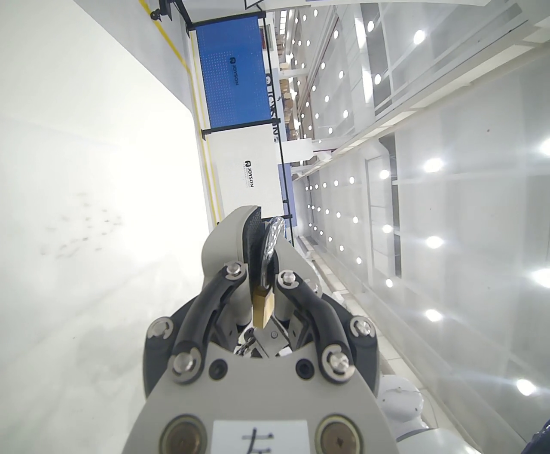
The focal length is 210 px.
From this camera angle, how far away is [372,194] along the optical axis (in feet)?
25.159

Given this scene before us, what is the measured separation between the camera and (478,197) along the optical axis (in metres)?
4.516

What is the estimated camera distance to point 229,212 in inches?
127.78

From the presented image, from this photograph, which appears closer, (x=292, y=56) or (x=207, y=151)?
(x=207, y=151)

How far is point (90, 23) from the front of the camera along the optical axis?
0.818 ft

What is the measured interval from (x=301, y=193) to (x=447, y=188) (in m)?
5.444

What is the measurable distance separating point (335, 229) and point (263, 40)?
317.77 inches

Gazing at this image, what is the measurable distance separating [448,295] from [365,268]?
2.966 metres

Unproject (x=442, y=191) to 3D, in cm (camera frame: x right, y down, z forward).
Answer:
(471.8, -97.6, 531.5)

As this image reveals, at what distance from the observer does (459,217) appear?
4991mm

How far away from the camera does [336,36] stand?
7.261 metres

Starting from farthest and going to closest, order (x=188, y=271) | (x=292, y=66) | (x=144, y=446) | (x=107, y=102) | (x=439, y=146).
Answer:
1. (x=292, y=66)
2. (x=439, y=146)
3. (x=188, y=271)
4. (x=107, y=102)
5. (x=144, y=446)

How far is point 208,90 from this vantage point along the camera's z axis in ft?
9.206

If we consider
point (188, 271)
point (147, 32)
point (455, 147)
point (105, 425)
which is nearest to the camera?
point (105, 425)

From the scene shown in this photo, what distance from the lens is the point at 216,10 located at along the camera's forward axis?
7.935 feet

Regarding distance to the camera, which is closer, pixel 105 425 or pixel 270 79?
pixel 105 425

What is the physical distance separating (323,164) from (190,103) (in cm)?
753.3

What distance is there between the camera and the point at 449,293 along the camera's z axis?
5457 millimetres

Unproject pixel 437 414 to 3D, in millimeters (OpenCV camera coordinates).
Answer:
(4955, 5463, 5351)

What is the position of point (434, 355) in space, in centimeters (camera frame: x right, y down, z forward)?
(511.5, 392.2, 589.8)

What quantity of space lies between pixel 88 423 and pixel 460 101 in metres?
7.229

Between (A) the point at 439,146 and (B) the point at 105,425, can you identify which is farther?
(A) the point at 439,146

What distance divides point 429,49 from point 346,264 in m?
7.492
